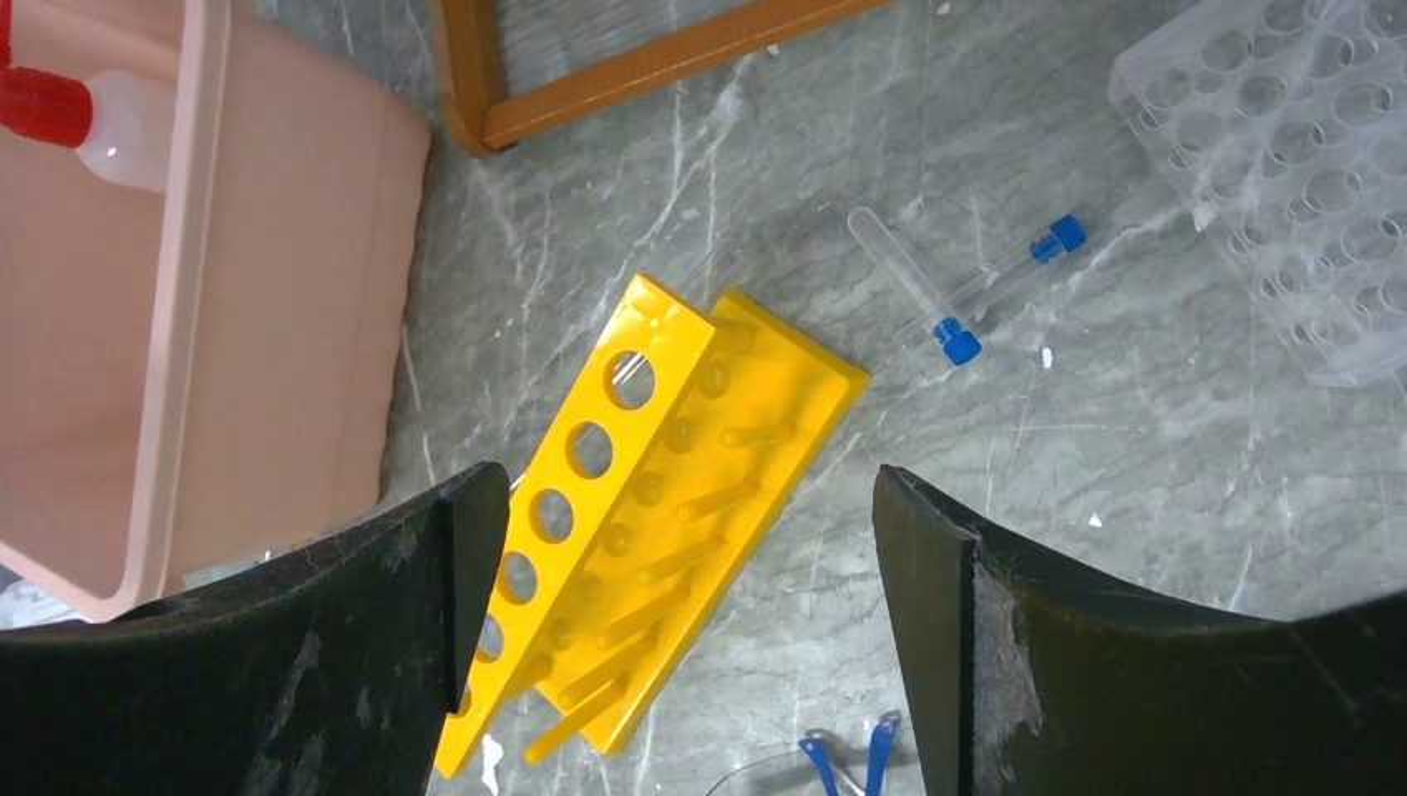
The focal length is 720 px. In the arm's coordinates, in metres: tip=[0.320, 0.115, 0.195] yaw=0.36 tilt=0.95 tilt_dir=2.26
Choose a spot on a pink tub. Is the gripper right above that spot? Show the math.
Pink tub: pixel (203, 302)
Spot straight below the gripper: (880, 440)
Offset right in the image ≈ -0.253 m
Offset up in the image ≈ 0.058 m
Image right, in the arm's axes = (cos(yaw), sin(yaw)) = (cos(0.36), sin(0.36)) = (0.936, 0.352)
Image up, in the arm's axes = (-sin(yaw), cos(yaw)) = (-0.352, 0.936)
Move = offset right * image right + offset up * image up = -0.253 * (0.936, 0.352) + 0.058 * (-0.352, 0.936) = (-0.257, -0.035) m
Goal = tip + move = (0.320, 0.115) + (-0.257, -0.035) = (0.063, 0.080) m
Length of the move = sqrt((-0.257)^2 + (-0.035)^2) = 0.259 m
Lined up (within 0.02 m)? 0.259 >= 0.02, so no
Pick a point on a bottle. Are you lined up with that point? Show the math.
Bottle: pixel (105, 115)
Spot straight below the gripper: (880, 440)
Offset right in the image ≈ -0.364 m
Offset up in the image ≈ 0.160 m
Image right, in the arm's axes = (cos(yaw), sin(yaw)) = (cos(0.36), sin(0.36)) = (0.936, 0.352)
Image up, in the arm's axes = (-sin(yaw), cos(yaw)) = (-0.352, 0.936)
Move = offset right * image right + offset up * image up = -0.364 * (0.936, 0.352) + 0.160 * (-0.352, 0.936) = (-0.397, 0.022) m
Goal = tip + move = (0.320, 0.115) + (-0.397, 0.022) = (-0.077, 0.137) m
Length of the move = sqrt((-0.397)^2 + 0.022^2) = 0.398 m
Lined up (within 0.02 m)? 0.398 >= 0.02, so no
